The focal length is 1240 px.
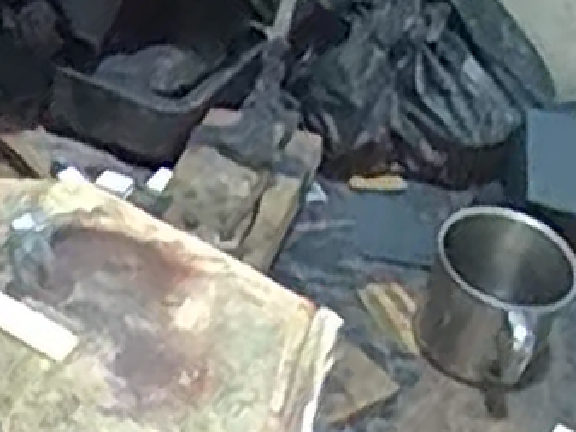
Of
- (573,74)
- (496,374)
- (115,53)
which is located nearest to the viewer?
(496,374)

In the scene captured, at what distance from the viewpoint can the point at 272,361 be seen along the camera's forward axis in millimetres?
623

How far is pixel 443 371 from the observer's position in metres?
0.72

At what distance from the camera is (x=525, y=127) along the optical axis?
81.6 cm

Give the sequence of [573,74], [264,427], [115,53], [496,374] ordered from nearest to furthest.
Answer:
[264,427] → [496,374] → [115,53] → [573,74]

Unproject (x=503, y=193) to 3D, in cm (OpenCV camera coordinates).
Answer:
(14.2, -1.5, 81.6)

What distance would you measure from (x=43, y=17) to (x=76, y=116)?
2.54 inches

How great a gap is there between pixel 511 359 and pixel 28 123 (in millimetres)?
344

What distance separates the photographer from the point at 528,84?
82.0 cm

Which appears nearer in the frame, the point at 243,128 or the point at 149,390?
the point at 149,390

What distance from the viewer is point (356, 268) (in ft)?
2.52

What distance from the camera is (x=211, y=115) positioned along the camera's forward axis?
0.79 metres

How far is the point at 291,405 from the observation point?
2.001ft

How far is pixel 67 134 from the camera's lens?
2.603 feet

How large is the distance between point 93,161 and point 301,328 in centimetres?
22.0

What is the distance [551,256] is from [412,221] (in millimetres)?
139

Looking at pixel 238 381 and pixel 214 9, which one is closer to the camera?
pixel 238 381

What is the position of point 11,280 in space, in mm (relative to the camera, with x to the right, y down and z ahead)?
(-142, 33, 638)

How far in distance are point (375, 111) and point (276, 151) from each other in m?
0.08

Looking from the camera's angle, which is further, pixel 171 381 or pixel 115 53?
pixel 115 53

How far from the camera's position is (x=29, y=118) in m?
0.80

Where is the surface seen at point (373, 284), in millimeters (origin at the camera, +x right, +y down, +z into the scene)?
(52, 42, 758)

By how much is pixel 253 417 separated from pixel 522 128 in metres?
0.32
